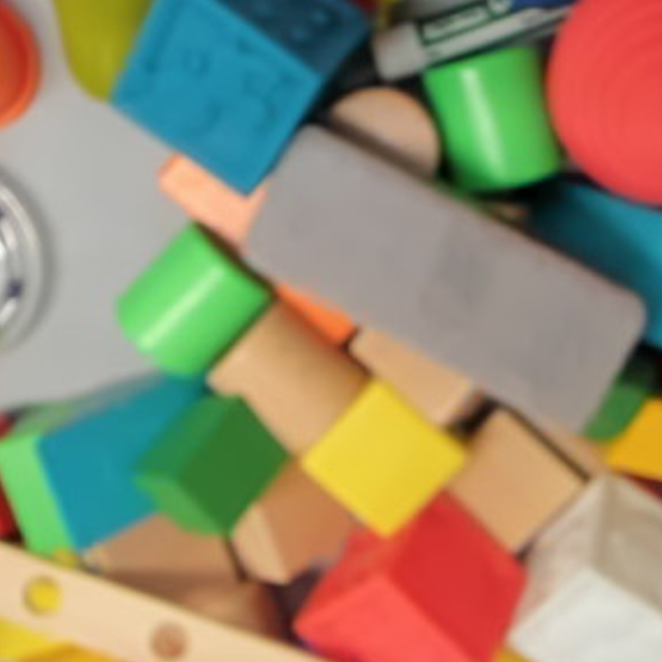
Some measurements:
If one sentence says the white embossed cube at pixel 617,593 is not left of centre and another says the white embossed cube at pixel 617,593 is not right of centre, which sentence is correct, the second or the first?
=> the first
From the camera's view, which way should the grey rectangular foam block at pixel 448,275 be slid if it is meant to get closer to the white embossed cube at pixel 617,593 sideways: left or right?
=> right
Is the claim 'the grey bin at pixel 91,217 is not on the right side of the photo' correct?
=> yes
After a horizontal flip of the image, would the teal embossed rubber cube at pixel 234,49 sit on the right side of the red cube at pixel 414,603?
=> yes
